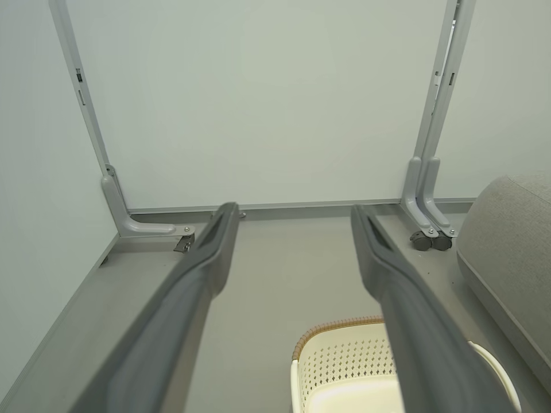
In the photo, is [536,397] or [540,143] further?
[540,143]

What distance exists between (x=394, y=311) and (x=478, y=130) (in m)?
1.036

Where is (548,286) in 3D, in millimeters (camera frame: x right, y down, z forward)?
(455, 134, 434)

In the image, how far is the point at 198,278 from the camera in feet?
0.256

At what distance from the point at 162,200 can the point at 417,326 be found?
3.088 ft

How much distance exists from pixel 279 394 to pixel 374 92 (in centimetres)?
77.9

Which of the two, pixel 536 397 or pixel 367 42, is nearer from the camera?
pixel 536 397

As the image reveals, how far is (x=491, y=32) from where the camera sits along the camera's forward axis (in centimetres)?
71.3

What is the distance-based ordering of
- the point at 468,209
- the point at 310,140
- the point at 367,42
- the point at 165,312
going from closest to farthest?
1. the point at 165,312
2. the point at 367,42
3. the point at 310,140
4. the point at 468,209

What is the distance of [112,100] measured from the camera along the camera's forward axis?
74.8 cm

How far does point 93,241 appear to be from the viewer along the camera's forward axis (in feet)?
2.274

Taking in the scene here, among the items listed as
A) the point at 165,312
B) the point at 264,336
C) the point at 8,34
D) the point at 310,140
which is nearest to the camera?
the point at 165,312

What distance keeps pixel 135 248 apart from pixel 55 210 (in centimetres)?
33.7

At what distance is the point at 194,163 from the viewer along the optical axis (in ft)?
2.816

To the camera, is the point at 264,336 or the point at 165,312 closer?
the point at 165,312

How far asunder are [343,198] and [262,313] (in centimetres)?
47.9

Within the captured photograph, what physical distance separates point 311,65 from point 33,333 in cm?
84.0

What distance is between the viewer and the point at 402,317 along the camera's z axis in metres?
0.066

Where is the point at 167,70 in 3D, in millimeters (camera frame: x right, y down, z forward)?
(-280, -353, 721)

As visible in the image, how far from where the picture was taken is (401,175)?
92.6 centimetres

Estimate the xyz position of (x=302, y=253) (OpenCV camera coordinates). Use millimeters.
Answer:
(83, 142, 853)

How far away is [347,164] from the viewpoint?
89.3 cm

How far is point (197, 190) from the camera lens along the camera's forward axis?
0.904m
